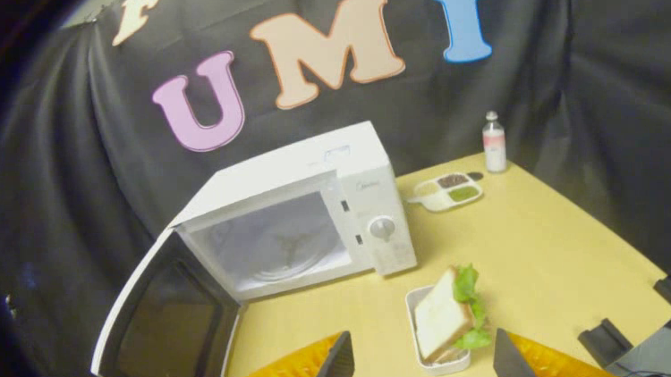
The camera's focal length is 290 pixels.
the microwave oven seen at (295, 221) or the sandwich seen at (452, 318) in front = The sandwich
point (248, 291) distance to camera = 55.8 cm
depth order point (486, 211) vs point (381, 174) - farther = Point (486, 211)
closer one (point (608, 217), point (447, 364)) = Point (447, 364)
point (488, 142) depth from viewpoint = 66.7 cm
